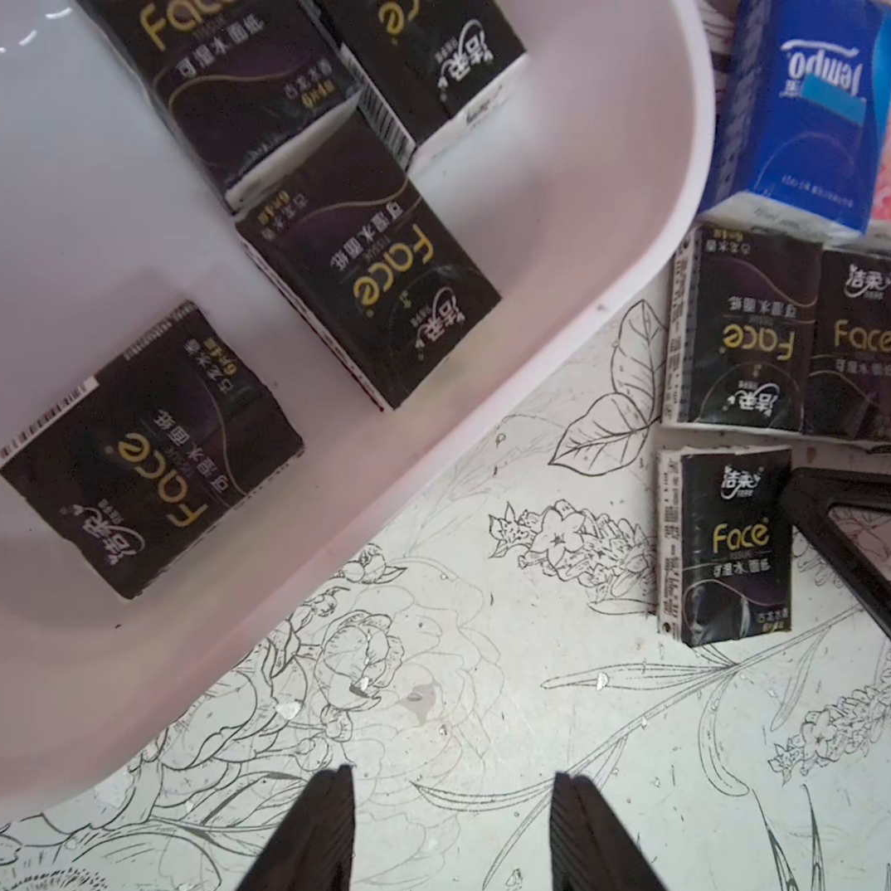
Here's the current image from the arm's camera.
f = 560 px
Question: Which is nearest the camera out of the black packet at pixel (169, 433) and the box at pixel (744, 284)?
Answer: the black packet

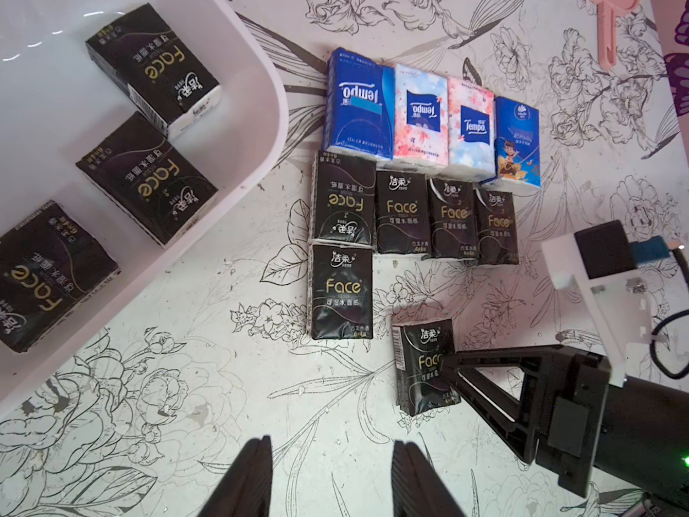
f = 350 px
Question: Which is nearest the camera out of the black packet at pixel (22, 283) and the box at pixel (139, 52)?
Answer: the black packet

